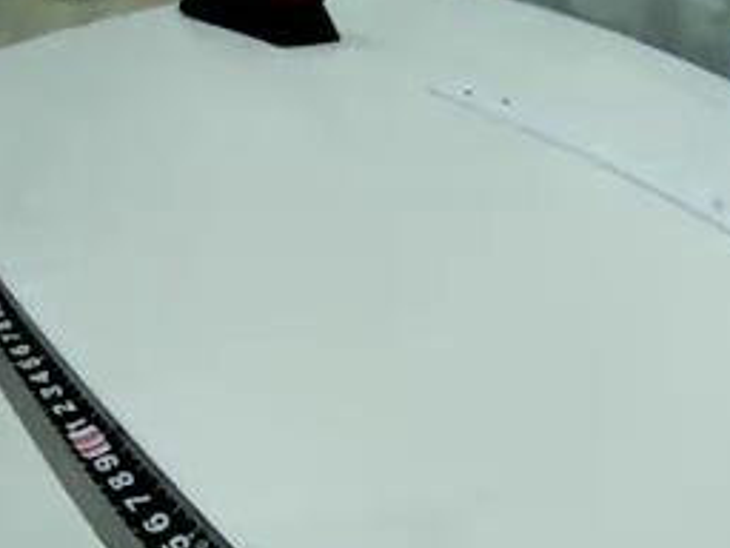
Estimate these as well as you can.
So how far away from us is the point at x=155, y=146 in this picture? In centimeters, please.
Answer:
37
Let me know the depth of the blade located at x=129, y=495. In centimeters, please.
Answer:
16
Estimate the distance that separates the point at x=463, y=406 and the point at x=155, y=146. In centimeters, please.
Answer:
26
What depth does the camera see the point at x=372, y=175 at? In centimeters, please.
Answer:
36
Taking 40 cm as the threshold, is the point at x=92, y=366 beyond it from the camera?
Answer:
no
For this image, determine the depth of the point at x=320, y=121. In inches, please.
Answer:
16
